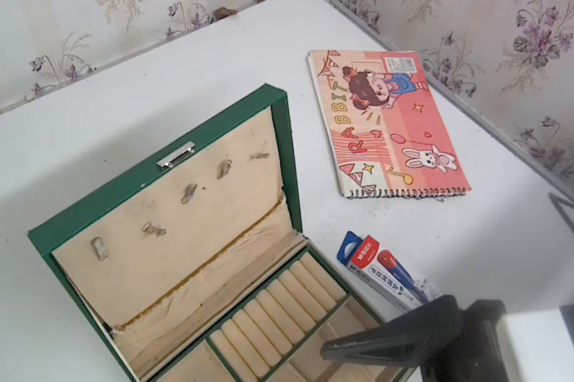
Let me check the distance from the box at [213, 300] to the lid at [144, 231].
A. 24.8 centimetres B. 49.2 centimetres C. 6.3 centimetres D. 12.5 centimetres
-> D
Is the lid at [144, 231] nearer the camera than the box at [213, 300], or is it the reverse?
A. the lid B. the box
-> A
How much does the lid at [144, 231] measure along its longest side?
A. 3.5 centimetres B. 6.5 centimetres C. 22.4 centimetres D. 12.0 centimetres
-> C
